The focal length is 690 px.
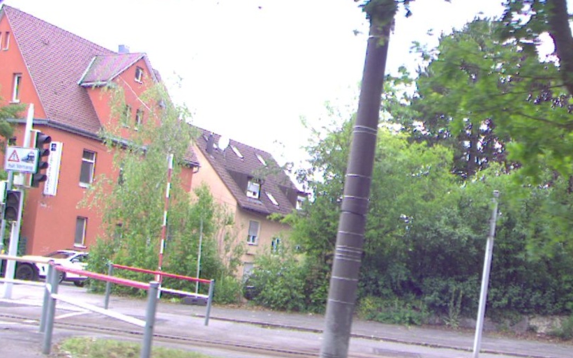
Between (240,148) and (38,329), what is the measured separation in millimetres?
46305

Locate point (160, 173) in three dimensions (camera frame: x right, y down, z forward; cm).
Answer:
(-363, -10, 2138)

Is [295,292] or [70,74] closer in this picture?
[295,292]

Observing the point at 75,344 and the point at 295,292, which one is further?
the point at 295,292

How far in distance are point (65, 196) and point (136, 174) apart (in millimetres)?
16788

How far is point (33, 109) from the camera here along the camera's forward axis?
121 feet

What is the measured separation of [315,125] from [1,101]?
1799 centimetres

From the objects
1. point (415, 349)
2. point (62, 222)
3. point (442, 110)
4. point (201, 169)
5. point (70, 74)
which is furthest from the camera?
point (201, 169)

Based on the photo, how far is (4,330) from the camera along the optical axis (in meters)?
9.61

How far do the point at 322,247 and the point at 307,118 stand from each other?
12.9ft

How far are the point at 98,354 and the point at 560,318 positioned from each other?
58.7ft

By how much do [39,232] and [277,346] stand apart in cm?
2636

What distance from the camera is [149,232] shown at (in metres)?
21.5

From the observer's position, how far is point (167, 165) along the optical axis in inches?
862

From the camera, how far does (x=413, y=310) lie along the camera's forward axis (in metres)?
21.5

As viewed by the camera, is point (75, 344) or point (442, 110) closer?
point (442, 110)

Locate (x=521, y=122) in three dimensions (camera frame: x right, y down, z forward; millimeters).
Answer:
(2609, -615, 7513)

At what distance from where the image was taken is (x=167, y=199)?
68.8 ft

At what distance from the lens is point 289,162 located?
23.8 metres

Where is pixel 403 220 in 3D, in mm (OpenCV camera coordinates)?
(3787, 1275, 22072)

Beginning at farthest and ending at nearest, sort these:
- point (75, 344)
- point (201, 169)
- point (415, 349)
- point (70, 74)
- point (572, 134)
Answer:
point (201, 169) → point (70, 74) → point (415, 349) → point (75, 344) → point (572, 134)

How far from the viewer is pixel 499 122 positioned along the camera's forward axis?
746 cm

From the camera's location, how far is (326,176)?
2194cm
